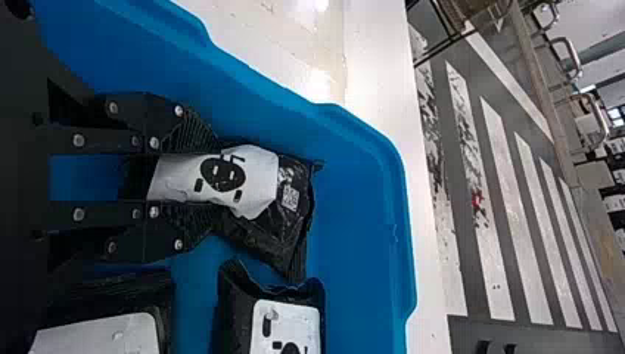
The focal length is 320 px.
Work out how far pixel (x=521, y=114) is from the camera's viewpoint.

around 3.70 m

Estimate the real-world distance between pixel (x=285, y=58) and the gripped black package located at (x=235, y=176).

around 0.16 m

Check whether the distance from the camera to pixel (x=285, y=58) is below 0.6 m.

yes

